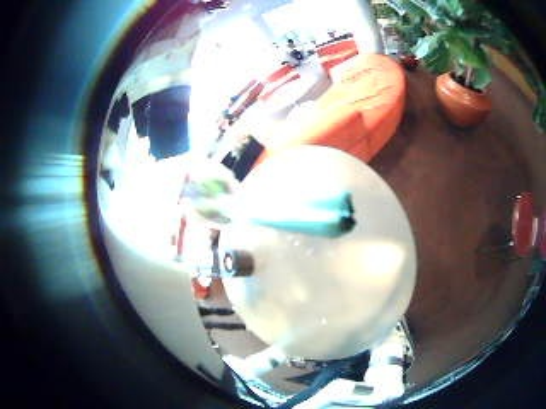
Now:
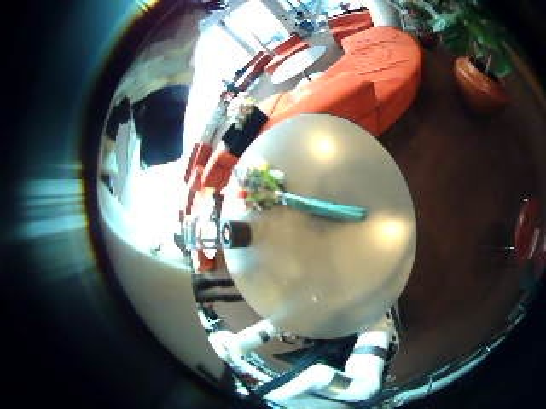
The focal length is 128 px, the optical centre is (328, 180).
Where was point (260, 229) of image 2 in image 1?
[262, 258]
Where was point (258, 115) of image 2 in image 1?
[254, 143]
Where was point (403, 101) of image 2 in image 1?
[390, 125]
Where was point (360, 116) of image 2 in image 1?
[351, 145]
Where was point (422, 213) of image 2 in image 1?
[419, 228]
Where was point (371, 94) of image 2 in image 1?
[360, 123]
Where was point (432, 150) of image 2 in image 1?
[422, 168]
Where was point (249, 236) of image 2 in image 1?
[252, 265]
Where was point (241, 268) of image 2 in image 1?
[244, 296]
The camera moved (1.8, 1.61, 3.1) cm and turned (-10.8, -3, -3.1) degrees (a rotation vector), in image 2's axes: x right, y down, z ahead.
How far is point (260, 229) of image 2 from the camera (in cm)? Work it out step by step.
In image 1: (262, 258)
Lens distortion: too large to triangulate
Estimated depth ≈ 44.2 cm
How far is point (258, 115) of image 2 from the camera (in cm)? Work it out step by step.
In image 1: (254, 143)
Lens distortion: too large to triangulate
Estimated depth ≈ 77.7 cm
